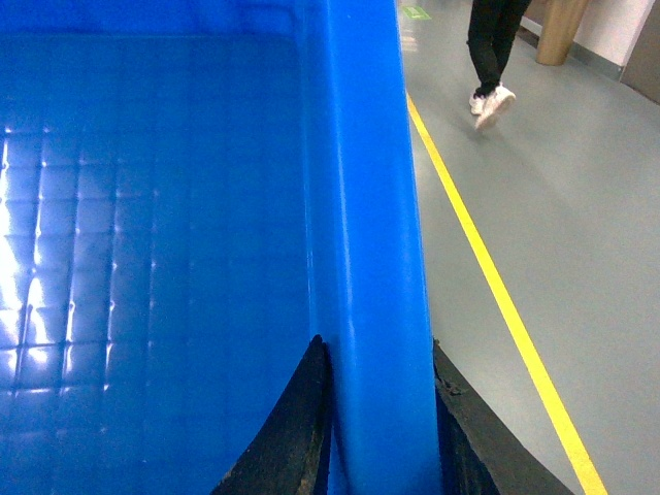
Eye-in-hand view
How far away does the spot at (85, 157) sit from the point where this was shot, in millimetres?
234mm
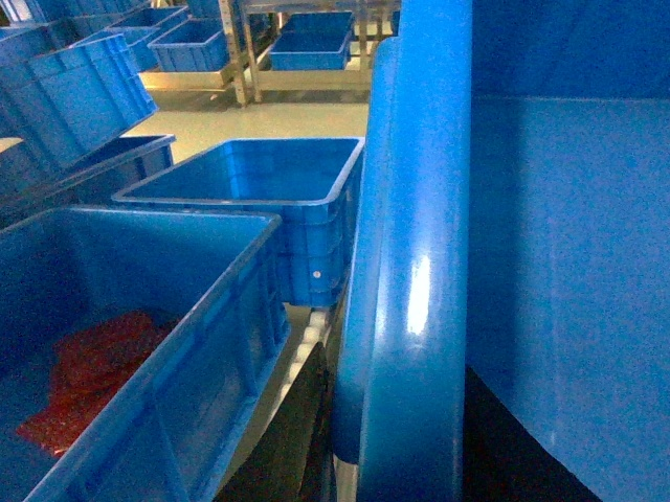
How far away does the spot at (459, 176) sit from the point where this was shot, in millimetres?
80mm
